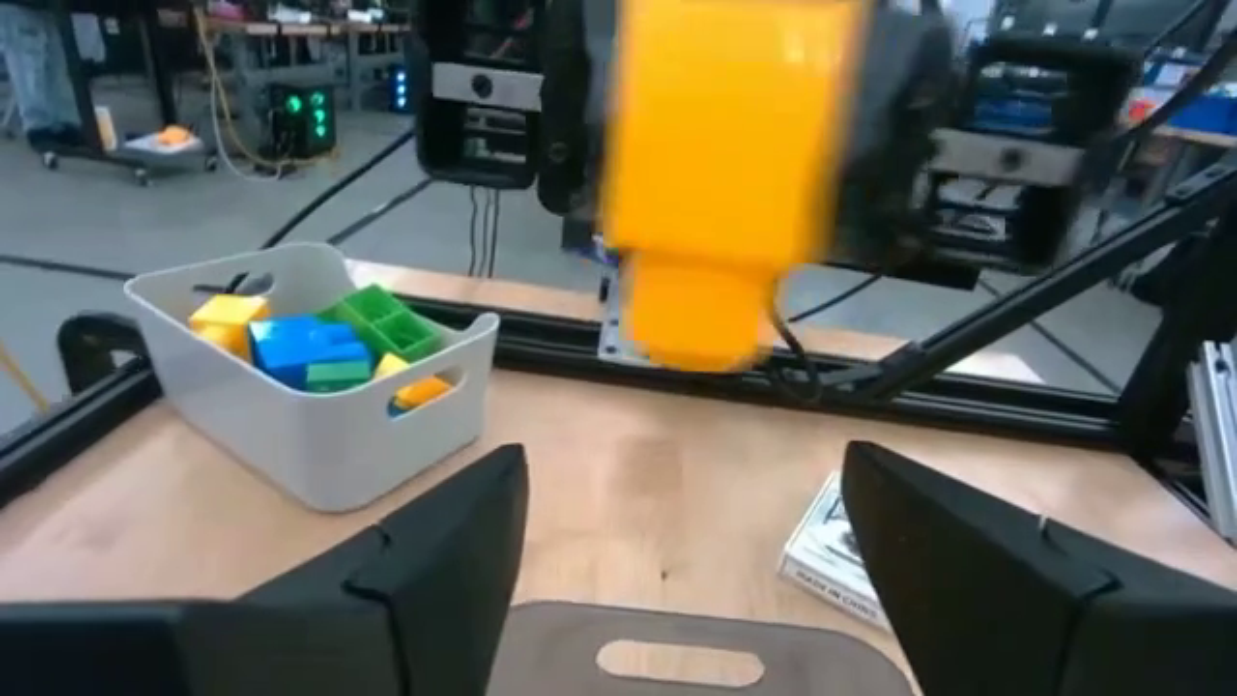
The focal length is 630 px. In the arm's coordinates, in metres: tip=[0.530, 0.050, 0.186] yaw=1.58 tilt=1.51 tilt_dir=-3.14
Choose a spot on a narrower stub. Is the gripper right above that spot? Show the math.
Narrower stub: at (687, 319)
Going straight down, the gripper lands: below the image
Error right in the image ≈ -0.002 m
Error up in the image ≈ 0.011 m
Image right, in the arm's axes = (cos(yaw), sin(yaw)) = (cos(1.58), sin(1.58)) = (-0.009, 1.000)
Image up, in the arm's axes = (-sin(yaw), cos(yaw)) = (-1.000, -0.009)
Move = error right × image right + error up × image up = -0.002 × (-0.009, 1.000) + 0.011 × (-1.000, -0.009) = (-0.011, -0.002) m
New position = tip + move = (0.530, 0.050) + (-0.011, -0.002) = (0.519, 0.048) m
Length of the move = √((-0.011)² + (-0.002)²) = 0.011 m
Lined up (within 0.02 m)? 0.011 < 0.02, so yes
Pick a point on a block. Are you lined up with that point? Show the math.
Block: at (725, 174)
Going straight down, the gripper lands: below the image
Error right in the image ≈ 0.000 m
Error up in the image ≈ 0.010 m
Image right, in the arm's axes = (cos(yaw), sin(yaw)) = (cos(1.58), sin(1.58)) = (-0.009, 1.000)
Image up, in the arm's axes = (-sin(yaw), cos(yaw)) = (-1.000, -0.009)
Move = error right × image right + error up × image up = 0.000 × (-0.009, 1.000) + 0.010 × (-1.000, -0.009) = (-0.010, 0.000) m
New position = tip + move = (0.530, 0.050) + (-0.010, 0.000) = (0.520, 0.050) m
Length of the move = √((-0.010)² + 0.000²) = 0.010 m
Lined up (within 0.02 m)? 0.010 < 0.02, so yes
